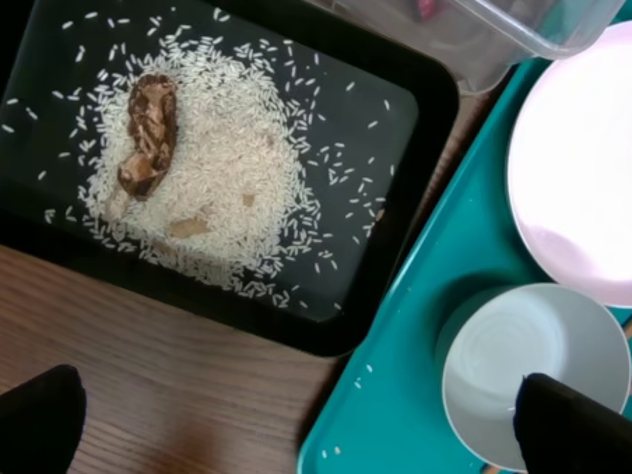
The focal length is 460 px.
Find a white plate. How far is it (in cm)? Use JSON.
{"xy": [628, 160], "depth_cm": 30.8}
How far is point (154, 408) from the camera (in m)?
0.310
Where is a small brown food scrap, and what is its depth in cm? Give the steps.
Pixel: (143, 168)
Endpoints: (140, 199), (159, 76)
Apparent size = sqrt((159 - 140)**2 + (199 - 76)**2) = 124 px
Physical size ~ 7.4 cm
Depth = focal length * physical size / apparent size = 460 * 7.4 / 124 = 27.5 cm
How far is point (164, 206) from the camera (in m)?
0.288
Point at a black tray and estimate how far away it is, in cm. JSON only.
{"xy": [10, 38], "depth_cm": 26.7}
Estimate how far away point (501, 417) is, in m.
0.319
